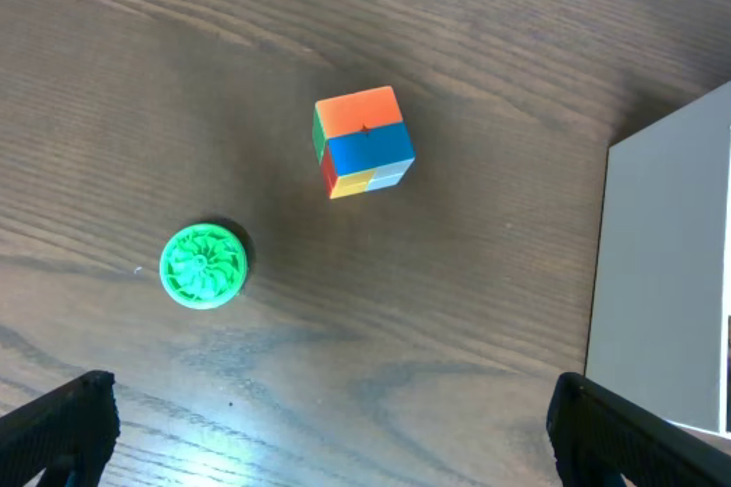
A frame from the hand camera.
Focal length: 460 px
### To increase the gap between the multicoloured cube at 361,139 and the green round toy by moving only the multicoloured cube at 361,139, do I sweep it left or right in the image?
right

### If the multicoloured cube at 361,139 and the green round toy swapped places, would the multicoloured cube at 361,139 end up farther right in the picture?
no

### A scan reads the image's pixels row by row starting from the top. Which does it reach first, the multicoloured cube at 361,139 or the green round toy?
the multicoloured cube

